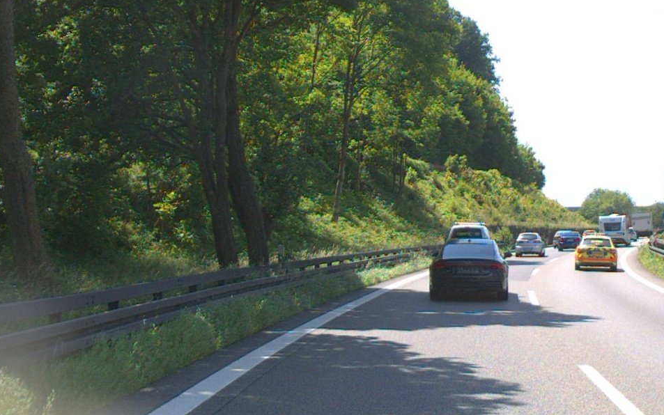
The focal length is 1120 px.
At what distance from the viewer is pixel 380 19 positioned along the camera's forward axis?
66.4 meters

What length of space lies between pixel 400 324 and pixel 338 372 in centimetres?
692

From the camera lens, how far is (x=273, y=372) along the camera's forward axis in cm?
1250

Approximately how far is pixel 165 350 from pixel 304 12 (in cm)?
2245

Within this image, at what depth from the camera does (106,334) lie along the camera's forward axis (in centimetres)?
1145

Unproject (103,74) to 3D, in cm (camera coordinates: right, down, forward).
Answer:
(-570, -319, 2889)

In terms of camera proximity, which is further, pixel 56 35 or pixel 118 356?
pixel 56 35

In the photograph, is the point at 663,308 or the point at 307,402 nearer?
the point at 307,402

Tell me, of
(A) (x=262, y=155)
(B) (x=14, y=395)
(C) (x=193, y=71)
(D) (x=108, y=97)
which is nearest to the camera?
(B) (x=14, y=395)

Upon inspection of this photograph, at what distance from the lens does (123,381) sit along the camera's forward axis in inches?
428

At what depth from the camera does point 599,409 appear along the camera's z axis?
394 inches

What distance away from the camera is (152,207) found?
52.8 metres

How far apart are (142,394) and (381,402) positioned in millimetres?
2270

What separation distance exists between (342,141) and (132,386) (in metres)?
54.5

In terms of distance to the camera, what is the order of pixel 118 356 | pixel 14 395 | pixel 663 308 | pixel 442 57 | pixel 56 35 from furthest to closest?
pixel 442 57, pixel 56 35, pixel 663 308, pixel 118 356, pixel 14 395

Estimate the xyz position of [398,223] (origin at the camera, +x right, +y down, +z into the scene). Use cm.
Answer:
(427, 100, 7192)

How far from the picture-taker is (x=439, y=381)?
11.8 metres

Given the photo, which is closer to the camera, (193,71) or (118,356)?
(118,356)

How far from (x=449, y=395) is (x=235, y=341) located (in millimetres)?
5663

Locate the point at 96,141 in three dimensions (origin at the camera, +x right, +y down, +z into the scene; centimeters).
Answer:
(-623, -166, 3065)

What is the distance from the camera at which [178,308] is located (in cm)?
1568

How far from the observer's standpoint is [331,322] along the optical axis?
65.3 feet

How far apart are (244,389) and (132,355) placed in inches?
46.7
